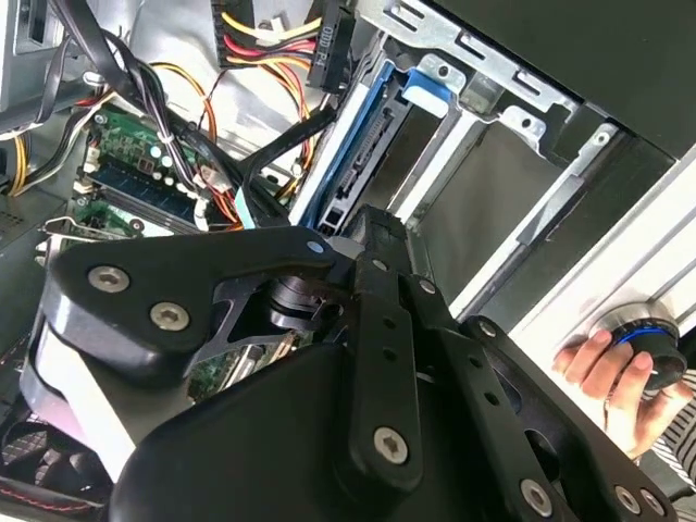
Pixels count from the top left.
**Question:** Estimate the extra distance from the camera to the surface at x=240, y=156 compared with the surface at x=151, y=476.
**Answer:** 27.9cm

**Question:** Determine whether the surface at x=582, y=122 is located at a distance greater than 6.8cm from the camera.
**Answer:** yes

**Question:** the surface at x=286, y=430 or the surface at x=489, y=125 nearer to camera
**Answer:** the surface at x=286, y=430

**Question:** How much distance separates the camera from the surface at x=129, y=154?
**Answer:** 31.4cm

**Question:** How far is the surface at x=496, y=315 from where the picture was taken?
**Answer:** 18.1cm

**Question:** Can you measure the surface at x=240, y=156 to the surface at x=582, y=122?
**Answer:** 24.7cm

